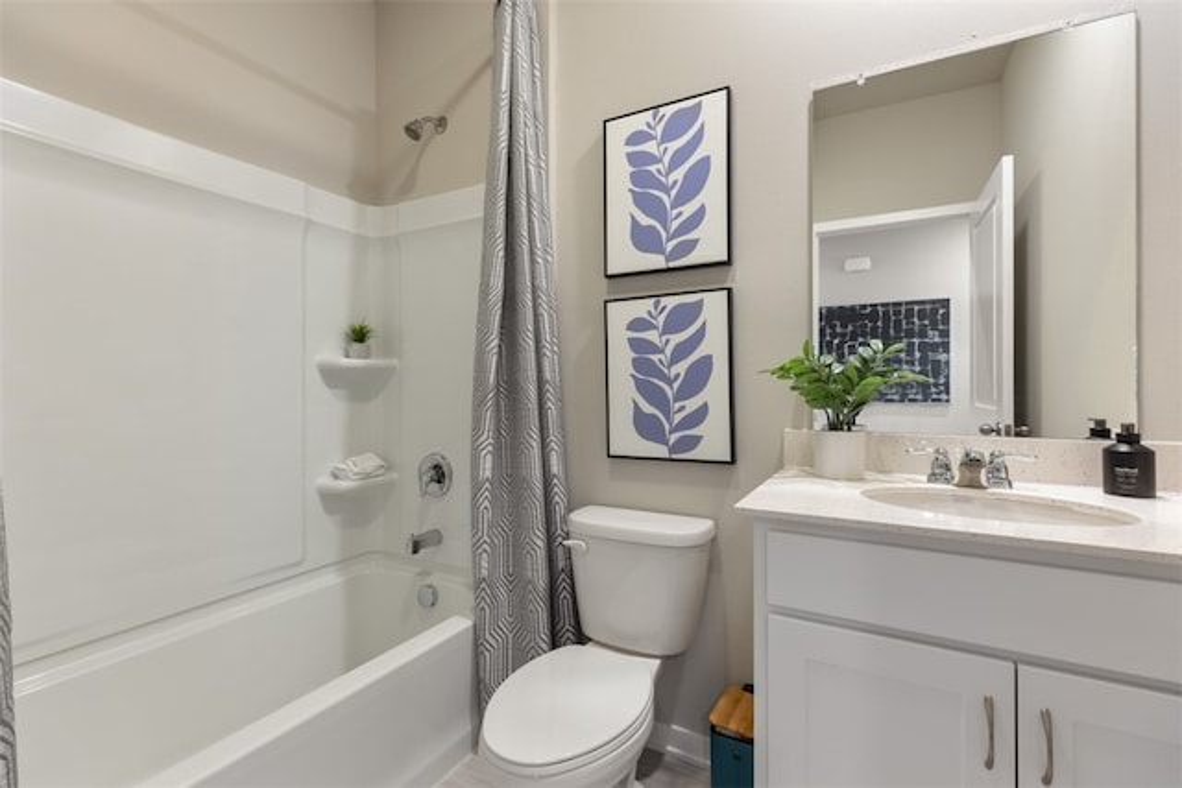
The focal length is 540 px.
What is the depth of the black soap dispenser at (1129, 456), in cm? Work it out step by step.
Endpoints: (1129, 422), (1129, 497)
Real size ≈ 15.5 cm
Apparent size = 497 - 422 = 75 px
Distance from the camera = focal length * real size / apparent size = 540 * 15.5 / 75 = 111.6 cm
